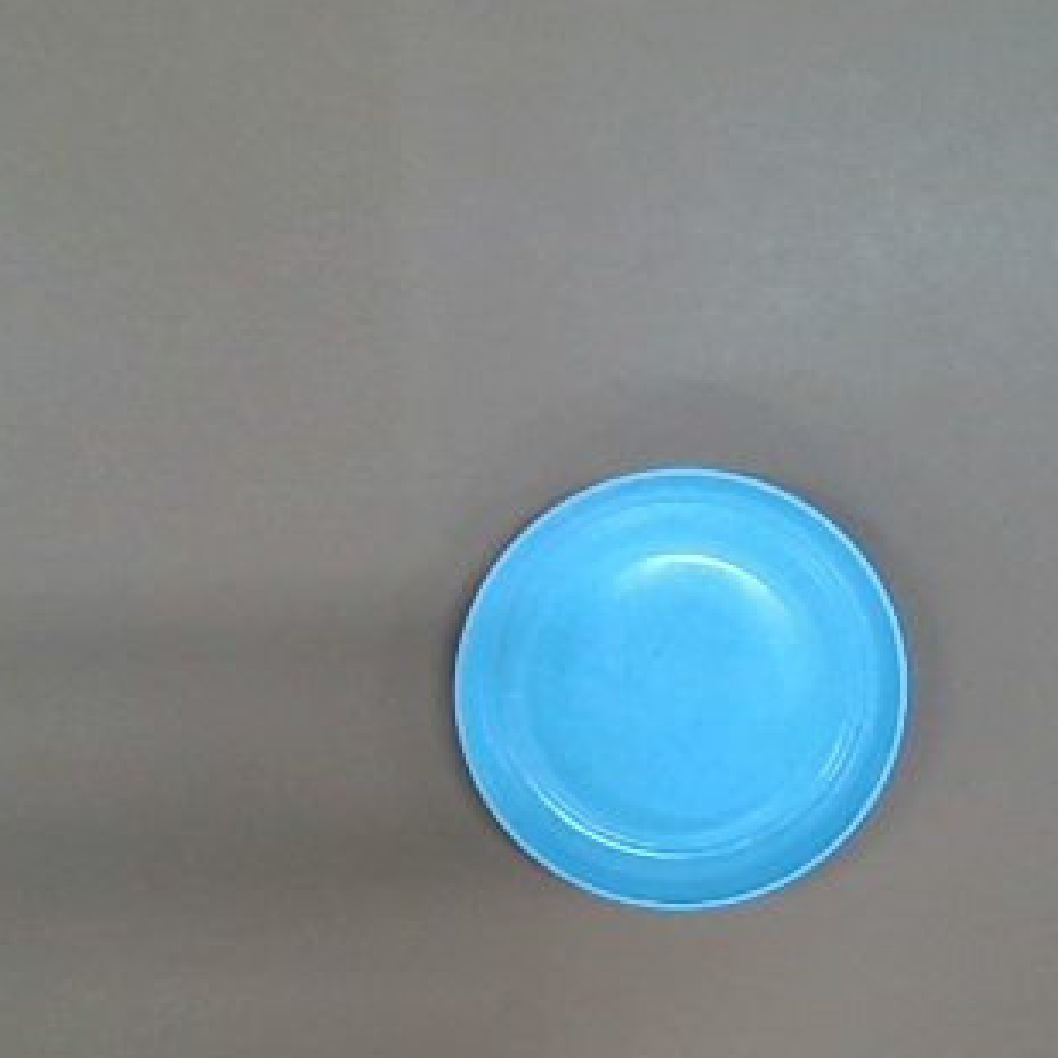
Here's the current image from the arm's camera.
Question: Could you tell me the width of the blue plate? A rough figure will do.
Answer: 20cm.

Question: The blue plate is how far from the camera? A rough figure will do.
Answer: 60cm.

